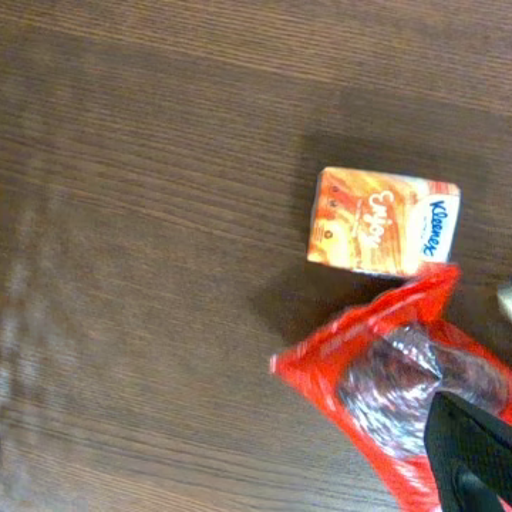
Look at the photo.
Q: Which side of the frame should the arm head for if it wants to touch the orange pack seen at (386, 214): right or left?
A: Right.
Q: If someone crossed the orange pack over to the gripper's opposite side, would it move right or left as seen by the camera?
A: Left.
